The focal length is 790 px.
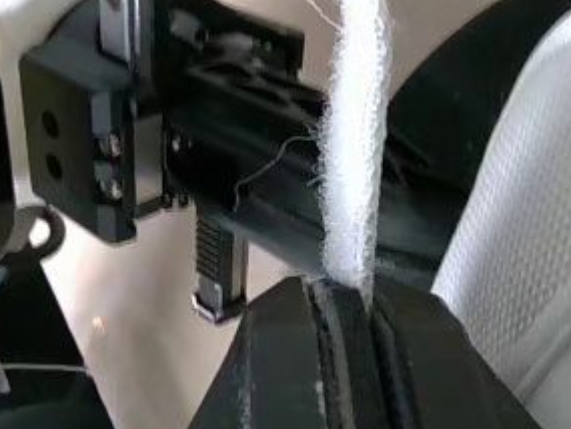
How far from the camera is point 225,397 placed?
0.221 feet

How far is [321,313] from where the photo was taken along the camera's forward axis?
0.081m

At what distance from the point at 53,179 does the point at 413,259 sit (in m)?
0.081

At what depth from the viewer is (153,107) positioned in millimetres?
156

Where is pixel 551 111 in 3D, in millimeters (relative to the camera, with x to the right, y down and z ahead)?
(36, -14, 106)

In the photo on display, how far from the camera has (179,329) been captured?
27.2cm

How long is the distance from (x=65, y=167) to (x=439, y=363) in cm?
11.2

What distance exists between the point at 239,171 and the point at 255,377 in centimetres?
8.8

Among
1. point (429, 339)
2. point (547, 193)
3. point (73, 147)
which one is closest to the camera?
point (429, 339)

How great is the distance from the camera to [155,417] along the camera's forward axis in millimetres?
273

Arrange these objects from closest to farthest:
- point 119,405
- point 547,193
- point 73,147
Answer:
point 547,193, point 73,147, point 119,405

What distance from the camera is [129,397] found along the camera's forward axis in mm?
291

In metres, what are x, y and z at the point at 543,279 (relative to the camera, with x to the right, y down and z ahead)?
(0.032, 0.008, 0.098)

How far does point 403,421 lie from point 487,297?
4.7 cm

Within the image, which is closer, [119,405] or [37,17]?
[37,17]

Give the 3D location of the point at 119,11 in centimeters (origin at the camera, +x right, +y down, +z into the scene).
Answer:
(-3.3, -3.9, 15.2)

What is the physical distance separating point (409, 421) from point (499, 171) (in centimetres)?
5.5

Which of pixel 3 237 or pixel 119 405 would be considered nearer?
pixel 3 237

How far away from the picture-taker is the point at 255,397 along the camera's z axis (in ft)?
0.213

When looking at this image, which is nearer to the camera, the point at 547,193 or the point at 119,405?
the point at 547,193

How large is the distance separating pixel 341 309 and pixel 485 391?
0.059 ft

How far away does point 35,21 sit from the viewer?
16.4cm

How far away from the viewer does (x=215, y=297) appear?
207 millimetres
